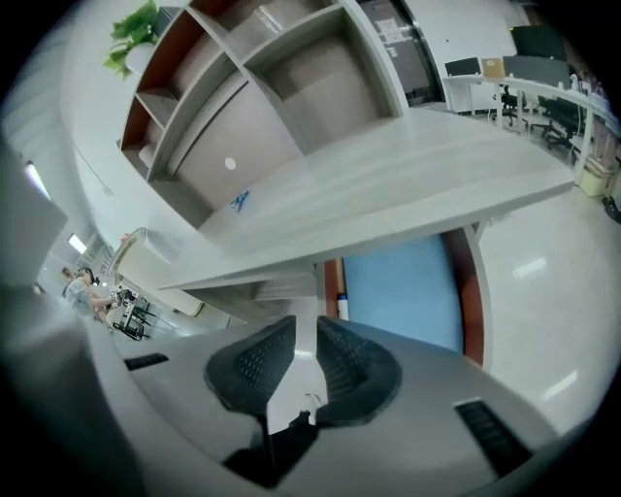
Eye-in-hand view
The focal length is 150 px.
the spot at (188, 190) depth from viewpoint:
58.4 centimetres
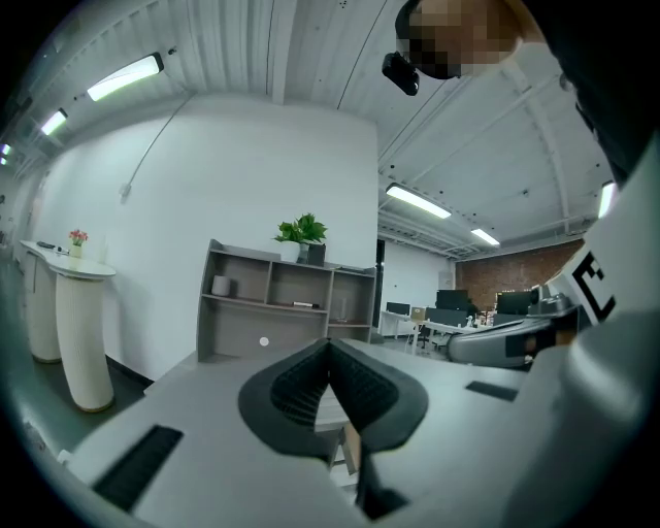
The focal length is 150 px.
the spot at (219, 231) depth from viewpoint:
77.8 centimetres
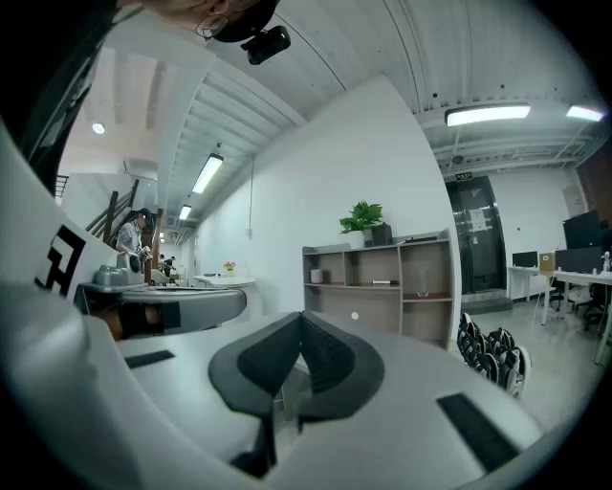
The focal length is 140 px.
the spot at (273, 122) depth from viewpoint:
153.8 centimetres
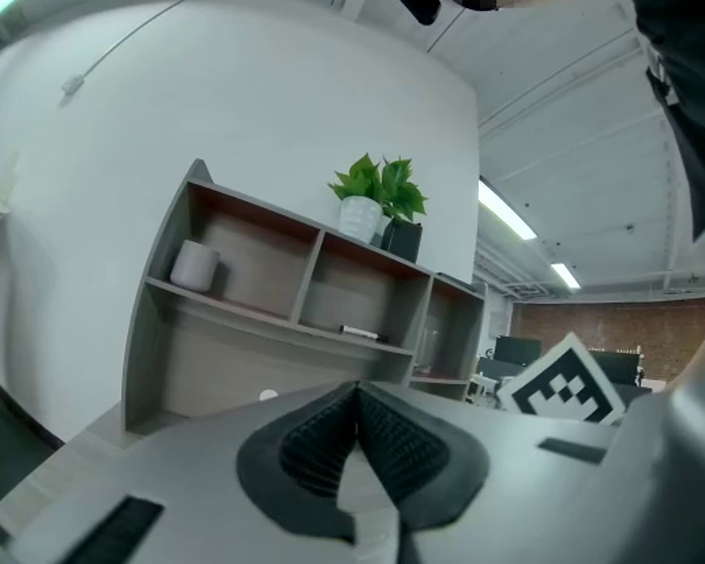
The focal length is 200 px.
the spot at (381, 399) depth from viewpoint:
8.7 centimetres
